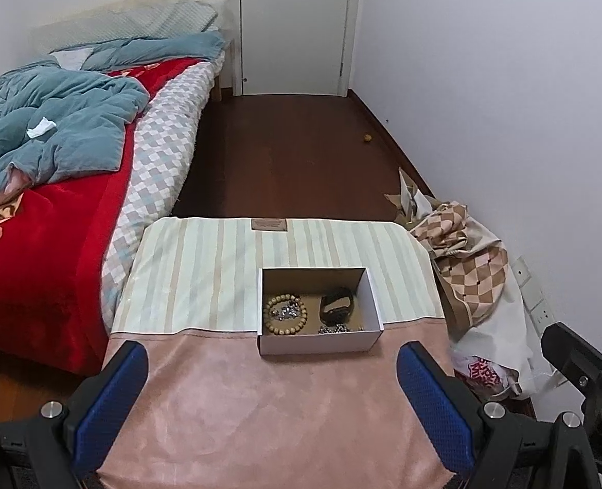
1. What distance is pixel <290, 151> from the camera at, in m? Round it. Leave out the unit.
1.76
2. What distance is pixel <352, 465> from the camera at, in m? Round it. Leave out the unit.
0.36
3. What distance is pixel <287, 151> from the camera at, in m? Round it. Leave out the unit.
1.75
